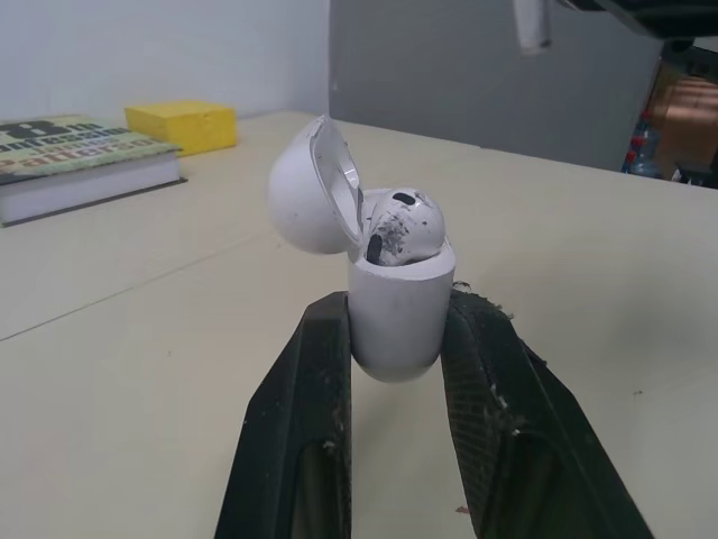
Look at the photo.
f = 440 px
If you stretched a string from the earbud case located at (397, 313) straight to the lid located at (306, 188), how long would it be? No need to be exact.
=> 1 inch
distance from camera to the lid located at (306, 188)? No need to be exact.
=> 3 inches
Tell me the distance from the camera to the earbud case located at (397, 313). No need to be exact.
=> 3 inches
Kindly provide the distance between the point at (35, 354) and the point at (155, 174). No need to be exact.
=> 11 inches
